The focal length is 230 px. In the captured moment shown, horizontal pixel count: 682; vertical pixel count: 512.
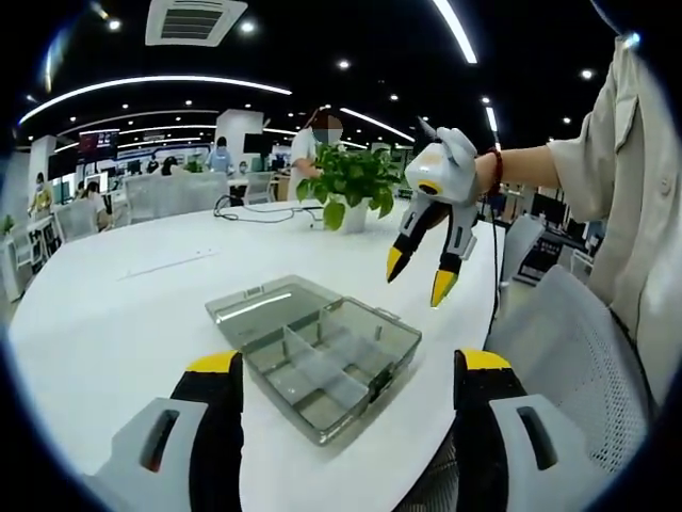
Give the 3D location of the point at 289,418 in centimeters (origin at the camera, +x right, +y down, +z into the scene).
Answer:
(-5.3, 15.2, 16.4)

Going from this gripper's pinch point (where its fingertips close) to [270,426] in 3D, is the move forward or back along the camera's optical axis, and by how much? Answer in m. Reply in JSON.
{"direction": "forward", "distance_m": 0.037}

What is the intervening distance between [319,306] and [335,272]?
0.177 meters

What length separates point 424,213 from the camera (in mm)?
277

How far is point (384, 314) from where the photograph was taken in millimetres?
272

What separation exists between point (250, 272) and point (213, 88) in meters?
5.124

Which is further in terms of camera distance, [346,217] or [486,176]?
[346,217]

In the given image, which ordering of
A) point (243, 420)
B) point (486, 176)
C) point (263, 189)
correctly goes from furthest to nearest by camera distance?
point (263, 189) > point (486, 176) > point (243, 420)

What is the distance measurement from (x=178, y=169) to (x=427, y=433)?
239.4cm

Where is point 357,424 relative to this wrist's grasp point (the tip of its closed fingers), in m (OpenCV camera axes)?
(0.007, 0.100, 0.052)

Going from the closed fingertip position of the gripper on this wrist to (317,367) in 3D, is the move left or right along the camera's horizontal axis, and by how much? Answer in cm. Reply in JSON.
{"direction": "left", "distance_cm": 3.2}

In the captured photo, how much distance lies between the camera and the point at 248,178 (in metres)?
2.713

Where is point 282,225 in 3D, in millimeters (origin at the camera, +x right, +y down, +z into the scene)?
(-230, -108, 790)

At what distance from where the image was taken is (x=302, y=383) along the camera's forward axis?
0.207m

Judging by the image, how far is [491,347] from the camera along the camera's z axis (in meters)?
0.267

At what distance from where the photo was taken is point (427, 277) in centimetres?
49.1

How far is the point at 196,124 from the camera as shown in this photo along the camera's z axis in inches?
160.35

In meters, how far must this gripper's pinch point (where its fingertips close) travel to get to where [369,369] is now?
0.143

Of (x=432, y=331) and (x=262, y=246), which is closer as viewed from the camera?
(x=432, y=331)

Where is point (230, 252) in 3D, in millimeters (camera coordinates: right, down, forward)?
(-290, -8, 511)

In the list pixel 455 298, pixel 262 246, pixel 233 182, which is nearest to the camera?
pixel 455 298

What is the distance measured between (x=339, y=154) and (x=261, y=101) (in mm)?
5233

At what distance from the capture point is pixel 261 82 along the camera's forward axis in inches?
125.48

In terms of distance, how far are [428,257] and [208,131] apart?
6.465 meters

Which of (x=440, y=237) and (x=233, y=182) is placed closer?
(x=440, y=237)

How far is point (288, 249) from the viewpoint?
570 millimetres

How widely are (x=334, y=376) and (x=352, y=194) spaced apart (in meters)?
0.596
